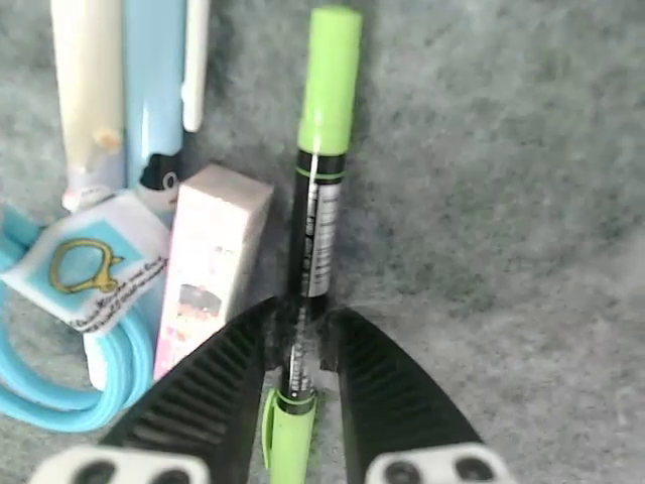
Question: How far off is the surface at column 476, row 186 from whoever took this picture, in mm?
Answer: 103

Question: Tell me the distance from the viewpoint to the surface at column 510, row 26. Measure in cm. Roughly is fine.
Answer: 9

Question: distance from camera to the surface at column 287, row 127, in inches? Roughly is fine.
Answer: 4

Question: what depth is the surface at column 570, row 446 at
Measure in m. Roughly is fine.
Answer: 0.15

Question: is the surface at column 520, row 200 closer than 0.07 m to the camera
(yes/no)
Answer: no

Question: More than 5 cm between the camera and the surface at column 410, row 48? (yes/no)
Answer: yes

